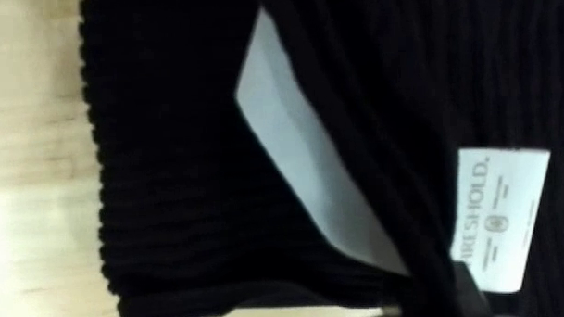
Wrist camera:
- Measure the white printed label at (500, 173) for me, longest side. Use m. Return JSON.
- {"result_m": 0.038}
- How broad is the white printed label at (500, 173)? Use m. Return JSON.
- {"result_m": 0.020}
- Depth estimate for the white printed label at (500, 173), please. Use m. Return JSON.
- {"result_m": 0.173}
